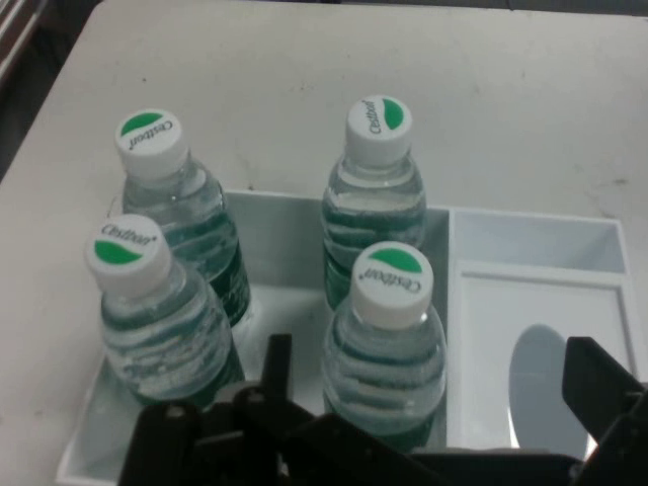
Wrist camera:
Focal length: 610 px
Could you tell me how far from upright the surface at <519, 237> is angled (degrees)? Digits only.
9
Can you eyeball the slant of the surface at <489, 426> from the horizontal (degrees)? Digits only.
4
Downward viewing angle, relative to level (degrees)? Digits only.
54
